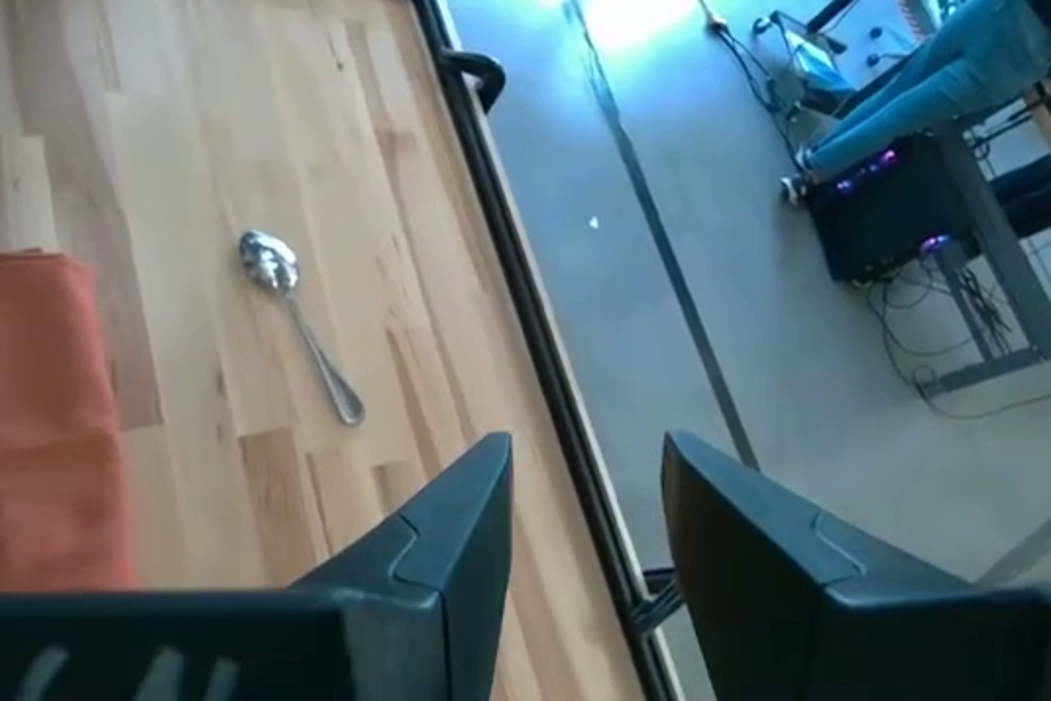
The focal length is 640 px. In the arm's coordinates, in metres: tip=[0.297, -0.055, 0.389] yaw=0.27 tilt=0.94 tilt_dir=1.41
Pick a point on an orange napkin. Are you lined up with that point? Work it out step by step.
Orange napkin: pixel (48, 493)
Spot straight below the gripper: (244, 615)
Offset right in the picture ≈ -0.126 m
Offset up in the picture ≈ 0.060 m
Picture right, in the arm's axes = (cos(yaw), sin(yaw)) = (cos(0.27), sin(0.27)) = (0.964, 0.267)
Picture up, in the arm's axes = (-sin(yaw), cos(yaw)) = (-0.267, 0.964)
Move = offset right × picture right + offset up × picture up = -0.126 × (0.964, 0.267) + 0.060 × (-0.267, 0.964) = (-0.137, 0.024) m
Target = tip + move = (0.297, -0.055) + (-0.137, 0.024) = (0.160, -0.031) m
Distance to move = √((-0.137)² + 0.024²) = 0.139 m
Lined up (within 0.02 m)? 0.139 ≥ 0.02, so no
